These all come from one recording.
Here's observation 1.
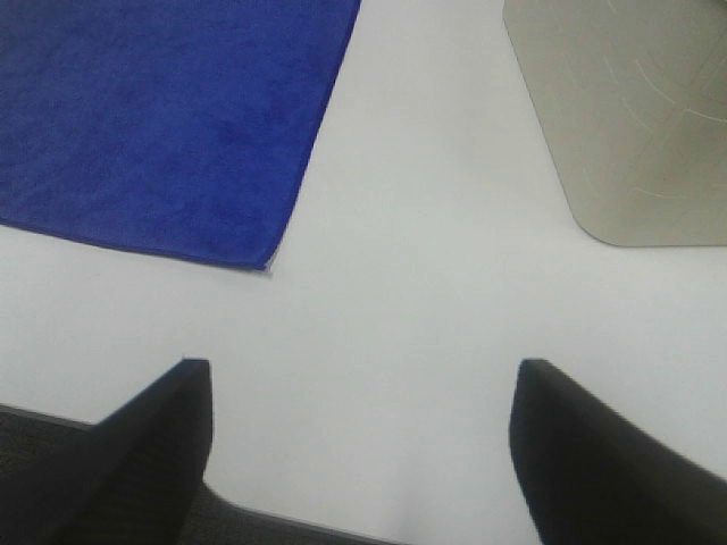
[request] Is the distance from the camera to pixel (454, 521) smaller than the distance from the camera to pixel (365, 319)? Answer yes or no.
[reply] Yes
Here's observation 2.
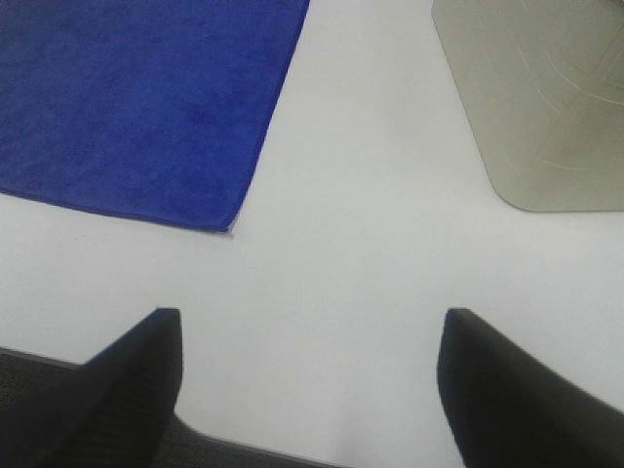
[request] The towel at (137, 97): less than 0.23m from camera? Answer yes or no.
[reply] No
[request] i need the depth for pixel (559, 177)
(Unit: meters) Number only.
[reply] 0.356
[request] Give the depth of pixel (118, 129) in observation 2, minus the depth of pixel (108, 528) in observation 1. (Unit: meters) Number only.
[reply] 0.360
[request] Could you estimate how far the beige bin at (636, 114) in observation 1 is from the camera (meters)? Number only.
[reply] 0.318
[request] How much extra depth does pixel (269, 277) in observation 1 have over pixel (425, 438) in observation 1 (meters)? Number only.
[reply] 0.059
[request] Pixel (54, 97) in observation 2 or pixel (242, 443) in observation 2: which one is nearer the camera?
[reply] pixel (242, 443) in observation 2
